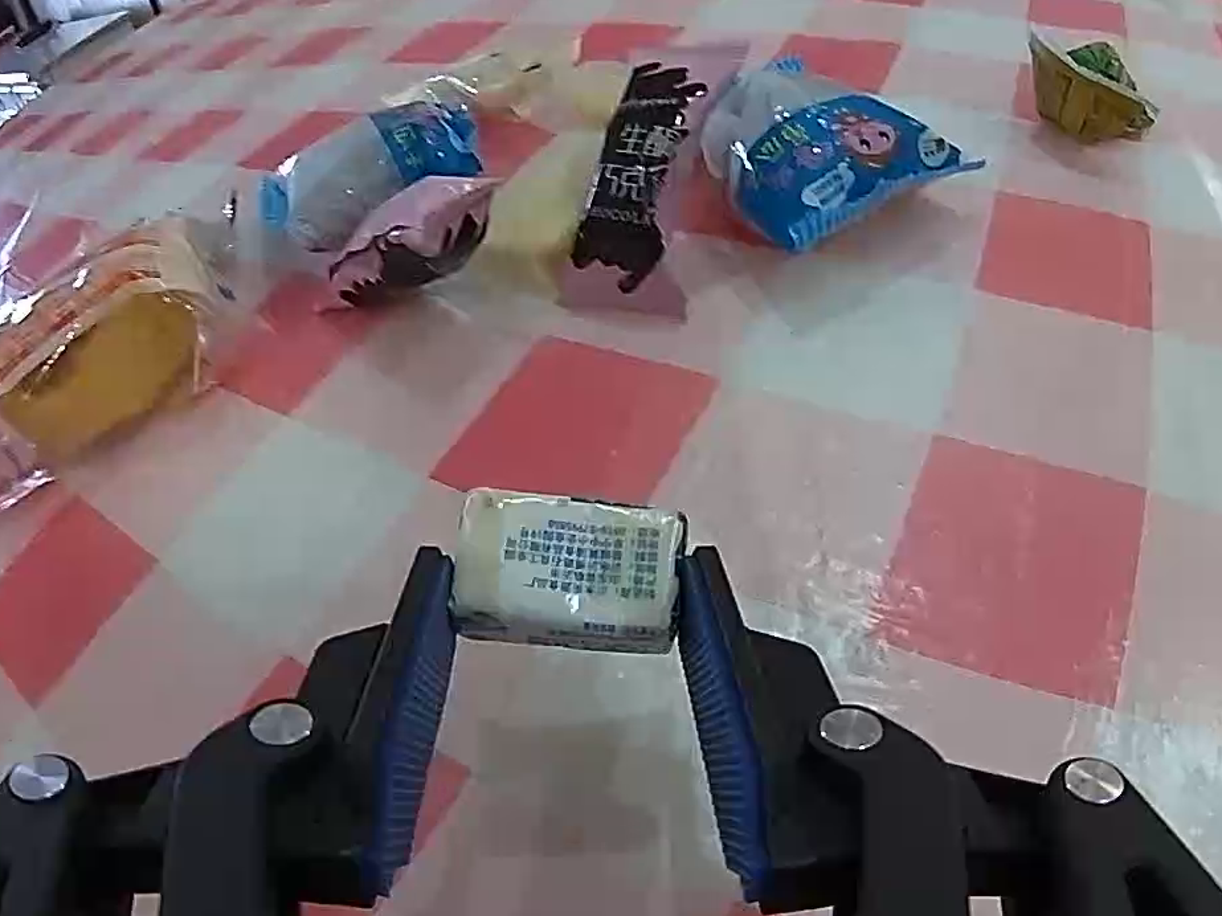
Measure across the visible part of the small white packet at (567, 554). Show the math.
Physical size ≈ 2.4 cm
Edges: (558, 648), (573, 499)
Size in the image = √((573 - 558)² + (648 - 499)²) = 150 px
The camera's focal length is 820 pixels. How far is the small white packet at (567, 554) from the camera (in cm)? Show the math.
Depth = focal length · physical size / size in the image = 820 · 2.4 / 150 = 13.1 cm
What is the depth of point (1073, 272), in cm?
20.7
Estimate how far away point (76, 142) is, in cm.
50.0
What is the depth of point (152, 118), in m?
0.483
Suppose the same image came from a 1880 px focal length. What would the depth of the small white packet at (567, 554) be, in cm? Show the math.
Depth = focal length · physical size / size in the image = 1880 · 2.4 / 150 = 30.1 cm
